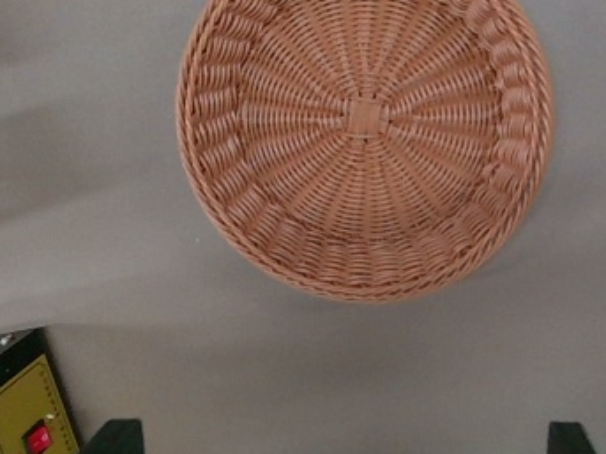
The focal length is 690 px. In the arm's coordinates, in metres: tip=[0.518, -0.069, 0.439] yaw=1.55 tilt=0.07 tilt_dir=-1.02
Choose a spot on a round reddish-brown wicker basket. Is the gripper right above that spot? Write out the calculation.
Round reddish-brown wicker basket: at (364, 92)
Where the gripper would land: (414, 172)
Offset right in the picture ≈ -0.041 m
Offset up in the picture ≈ 0.067 m
Picture right, in the arm's axes = (cos(yaw), sin(yaw)) = (cos(1.55), sin(1.55)) = (0.021, 1.000)
Picture up, in the arm's axes = (-sin(yaw), cos(yaw)) = (-1.000, 0.021)
Move = offset right * picture right + offset up * picture up = -0.041 * (0.021, 1.000) + 0.067 * (-1.000, 0.021) = (-0.068, -0.040) m
New position = tip + move = (0.518, -0.069) + (-0.068, -0.040) = (0.450, -0.109) m
Length of the move = sqrt((-0.068)^2 + (-0.040)^2) = 0.079 m
Lined up (within 0.02 m)? 0.079 >= 0.02, so no
